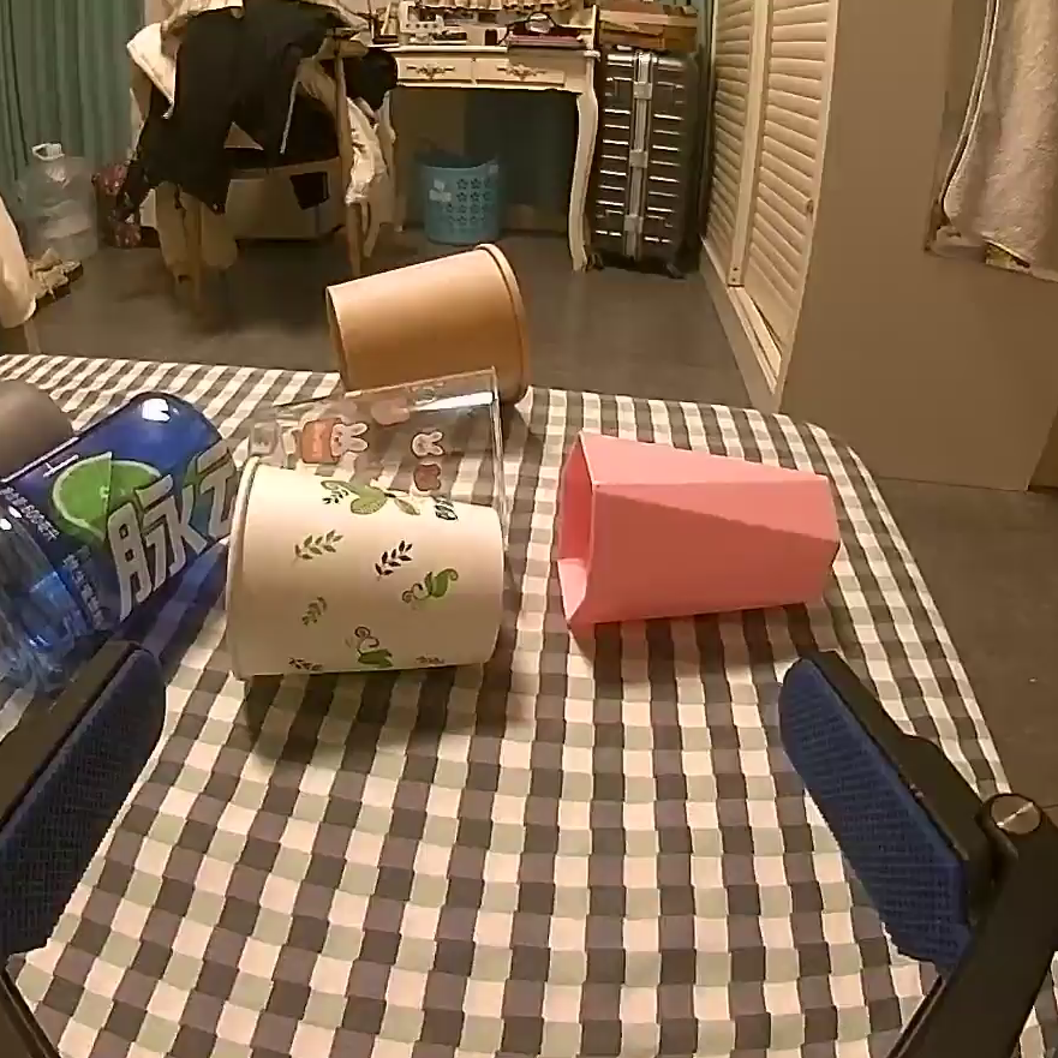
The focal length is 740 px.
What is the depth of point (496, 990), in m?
0.14
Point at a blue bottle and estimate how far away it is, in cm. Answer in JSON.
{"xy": [52, 554], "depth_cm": 19.9}
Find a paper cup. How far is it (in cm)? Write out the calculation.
Position in the image: (345, 575)
Opposite edges: (229, 569), (502, 586)
Size in the image = √((502 − 229)² + (586 − 569)²) = 274 px
Actual size ≈ 8.0 cm
Distance = focal length × actual size / size in the image = 740 × 8.0 / 274 = 21.6 cm
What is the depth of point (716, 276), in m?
2.04
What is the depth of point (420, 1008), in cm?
14.0
